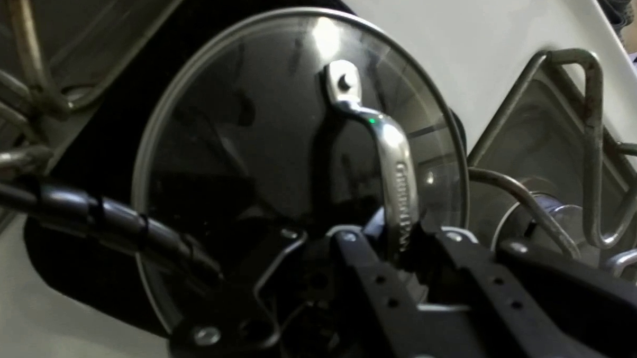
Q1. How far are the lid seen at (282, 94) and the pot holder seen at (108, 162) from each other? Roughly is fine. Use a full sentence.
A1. A string stretched from the lid seen at (282, 94) to the pot holder seen at (108, 162) would measure 7 centimeters.

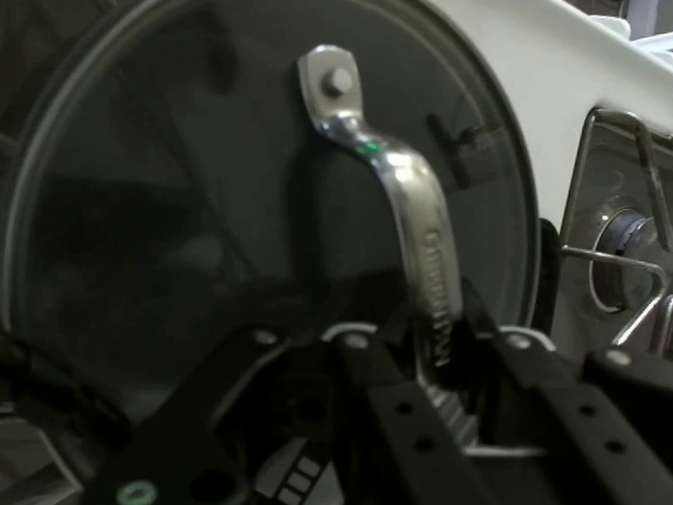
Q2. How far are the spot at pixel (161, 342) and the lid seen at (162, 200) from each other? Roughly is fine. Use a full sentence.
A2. A string stretched from the spot at pixel (161, 342) to the lid seen at (162, 200) would measure 4 centimeters.

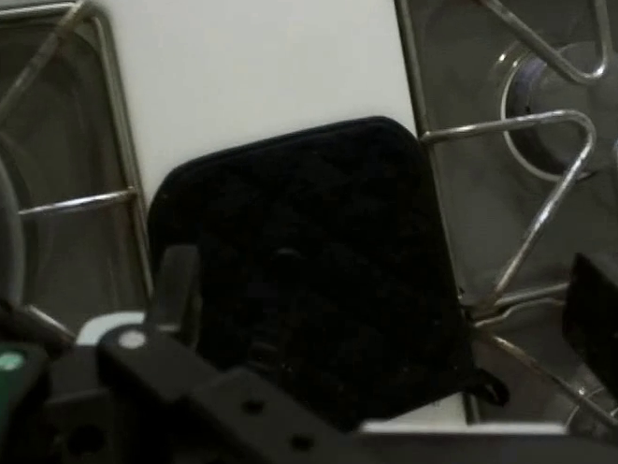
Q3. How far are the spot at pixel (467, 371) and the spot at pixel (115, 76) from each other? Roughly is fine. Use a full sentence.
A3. A string stretched from the spot at pixel (467, 371) to the spot at pixel (115, 76) would measure 27 centimeters.

